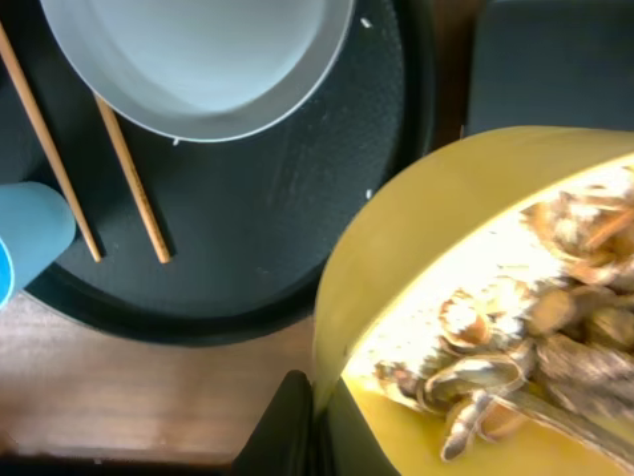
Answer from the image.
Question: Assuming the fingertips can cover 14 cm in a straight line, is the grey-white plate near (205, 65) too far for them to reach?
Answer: Yes

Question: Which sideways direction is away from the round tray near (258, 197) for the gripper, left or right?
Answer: Right

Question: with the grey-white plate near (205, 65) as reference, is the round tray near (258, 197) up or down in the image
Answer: Down

